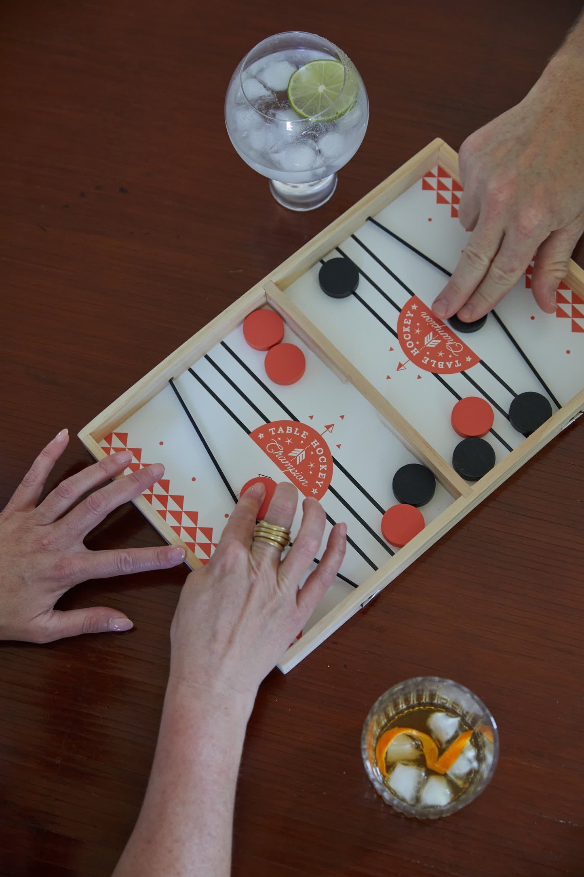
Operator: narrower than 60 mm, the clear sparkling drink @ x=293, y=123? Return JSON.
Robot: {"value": false}
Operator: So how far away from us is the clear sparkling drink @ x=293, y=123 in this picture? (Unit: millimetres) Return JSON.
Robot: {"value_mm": 804}
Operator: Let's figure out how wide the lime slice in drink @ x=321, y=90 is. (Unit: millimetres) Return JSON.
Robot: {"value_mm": 47}
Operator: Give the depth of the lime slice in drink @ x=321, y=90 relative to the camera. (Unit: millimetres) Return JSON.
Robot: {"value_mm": 810}
